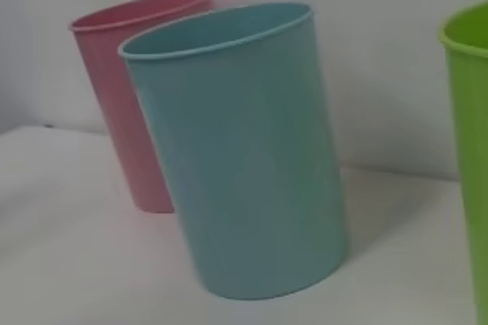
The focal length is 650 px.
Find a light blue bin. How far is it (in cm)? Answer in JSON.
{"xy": [240, 130], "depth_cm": 46.9}
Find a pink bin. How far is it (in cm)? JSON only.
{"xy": [99, 38], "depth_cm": 64.0}
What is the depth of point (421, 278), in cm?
53.1
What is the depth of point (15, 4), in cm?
98.8
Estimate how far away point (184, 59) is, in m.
0.44
